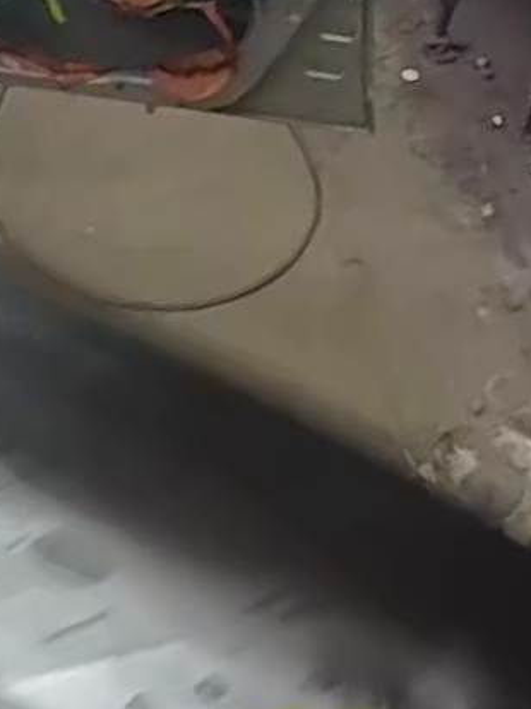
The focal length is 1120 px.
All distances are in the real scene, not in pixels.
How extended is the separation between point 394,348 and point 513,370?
21.1cm

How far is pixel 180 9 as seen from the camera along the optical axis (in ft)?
5.073

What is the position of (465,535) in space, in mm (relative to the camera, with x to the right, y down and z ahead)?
(53, 47, 307)

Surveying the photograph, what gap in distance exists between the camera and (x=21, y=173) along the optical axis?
210.8cm

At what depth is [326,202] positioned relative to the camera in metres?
2.166

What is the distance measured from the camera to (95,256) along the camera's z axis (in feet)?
7.088

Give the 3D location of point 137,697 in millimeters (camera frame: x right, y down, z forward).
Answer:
(-65, 171, 604)

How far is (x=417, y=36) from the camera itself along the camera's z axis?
2.420 m

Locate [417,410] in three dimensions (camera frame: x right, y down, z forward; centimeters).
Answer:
(24.6, 8.6, 185.9)

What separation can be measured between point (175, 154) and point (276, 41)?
0.536m

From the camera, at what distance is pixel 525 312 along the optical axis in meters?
2.021

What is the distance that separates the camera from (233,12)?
1.571 meters

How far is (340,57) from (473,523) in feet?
4.820

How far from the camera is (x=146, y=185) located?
2132 millimetres

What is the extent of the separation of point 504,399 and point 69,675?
4.499 ft

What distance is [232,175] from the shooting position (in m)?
2.148
